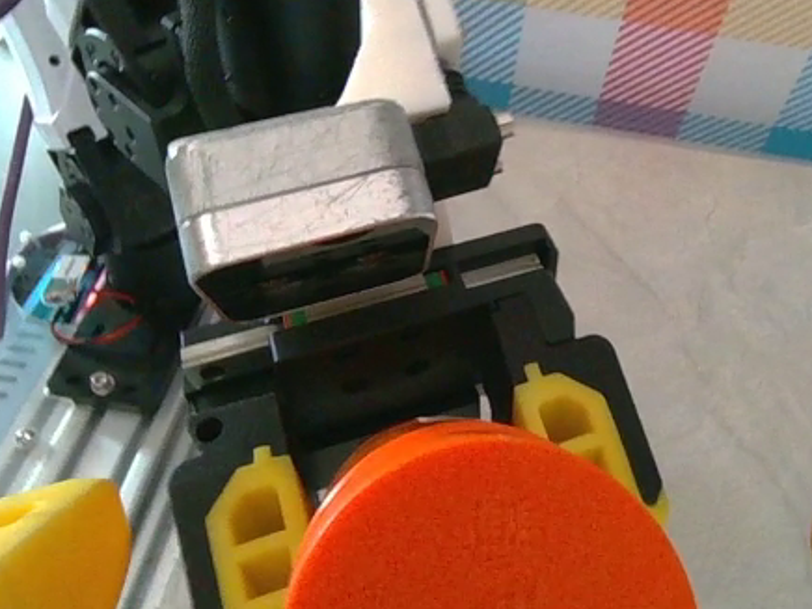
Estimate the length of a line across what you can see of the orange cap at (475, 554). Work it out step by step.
Actual size ≈ 4.2 cm
Edges: (298, 554), (675, 554)
Size in the image = 675 - 298 = 377 px
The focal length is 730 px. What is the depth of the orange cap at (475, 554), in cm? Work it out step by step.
Distance from the camera = focal length · actual size / size in the image = 730 · 4.2 / 377 = 8.1 cm
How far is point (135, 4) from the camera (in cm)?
26.0
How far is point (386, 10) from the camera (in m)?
0.142
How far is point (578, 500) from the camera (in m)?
0.081
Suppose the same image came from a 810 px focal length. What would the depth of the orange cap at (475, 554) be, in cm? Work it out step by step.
Distance from the camera = focal length · actual size / size in the image = 810 · 4.2 / 377 = 9.0 cm
